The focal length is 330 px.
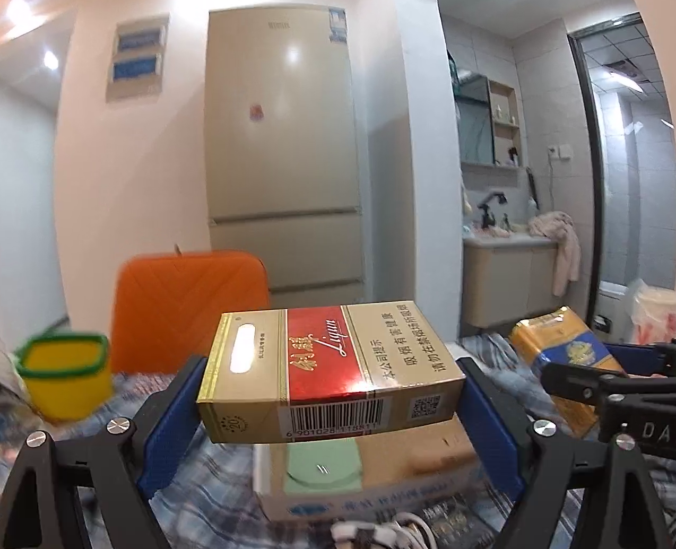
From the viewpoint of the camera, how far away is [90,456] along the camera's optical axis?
0.050 meters

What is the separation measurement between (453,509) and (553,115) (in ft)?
7.505

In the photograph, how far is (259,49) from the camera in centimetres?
90.3

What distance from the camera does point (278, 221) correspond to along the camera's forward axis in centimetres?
103.0

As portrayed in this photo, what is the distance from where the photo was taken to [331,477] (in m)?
0.255

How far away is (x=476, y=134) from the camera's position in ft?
5.665

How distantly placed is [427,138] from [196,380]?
1.326 meters

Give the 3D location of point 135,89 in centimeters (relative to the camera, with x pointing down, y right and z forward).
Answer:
(-91.4, -99.6, 119.2)

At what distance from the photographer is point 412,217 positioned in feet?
4.194

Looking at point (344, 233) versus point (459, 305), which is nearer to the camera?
point (344, 233)

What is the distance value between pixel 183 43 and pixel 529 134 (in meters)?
2.215

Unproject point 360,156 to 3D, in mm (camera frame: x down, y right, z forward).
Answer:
(-608, 116, 1601)

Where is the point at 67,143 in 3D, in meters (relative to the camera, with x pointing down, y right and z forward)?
(-0.665, -1.372, 1.130)

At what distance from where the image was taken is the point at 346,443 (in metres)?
0.299

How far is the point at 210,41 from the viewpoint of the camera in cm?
84.7

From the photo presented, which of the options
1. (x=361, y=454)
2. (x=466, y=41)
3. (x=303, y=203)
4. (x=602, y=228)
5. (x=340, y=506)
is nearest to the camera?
(x=340, y=506)

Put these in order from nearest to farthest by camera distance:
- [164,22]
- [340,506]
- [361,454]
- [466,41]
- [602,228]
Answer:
1. [340,506]
2. [361,454]
3. [164,22]
4. [602,228]
5. [466,41]

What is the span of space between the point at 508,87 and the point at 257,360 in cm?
237.6

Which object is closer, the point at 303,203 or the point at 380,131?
the point at 303,203

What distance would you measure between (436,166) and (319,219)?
22.04 inches

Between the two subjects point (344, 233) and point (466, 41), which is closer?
point (344, 233)

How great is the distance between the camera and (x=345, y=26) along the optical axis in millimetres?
965

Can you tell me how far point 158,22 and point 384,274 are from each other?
1.828 meters
